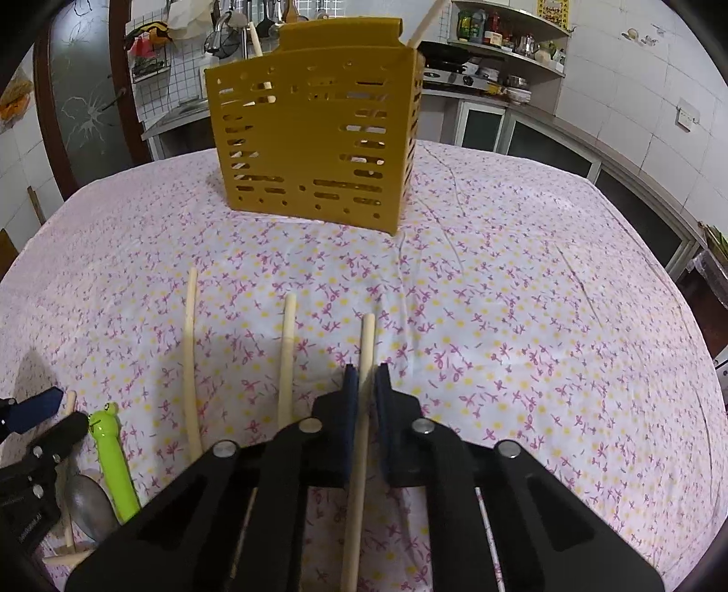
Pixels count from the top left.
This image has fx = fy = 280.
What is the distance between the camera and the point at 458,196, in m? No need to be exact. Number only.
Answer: 0.24
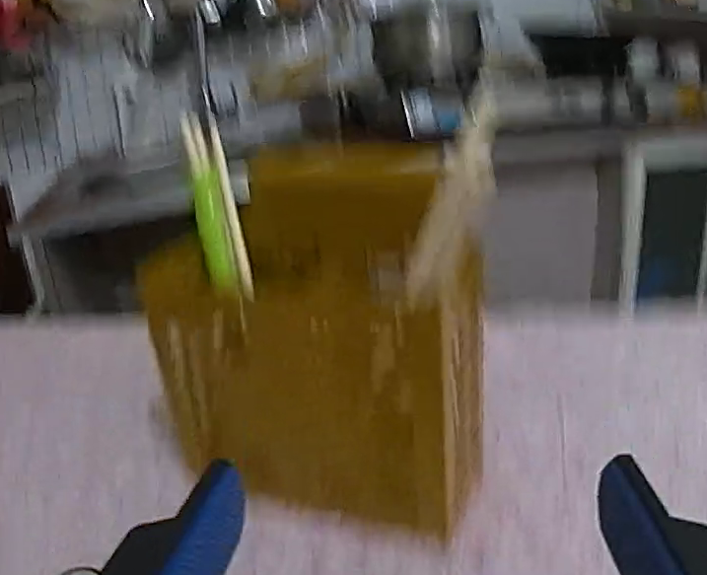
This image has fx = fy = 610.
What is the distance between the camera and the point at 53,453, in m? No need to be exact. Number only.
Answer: 0.36
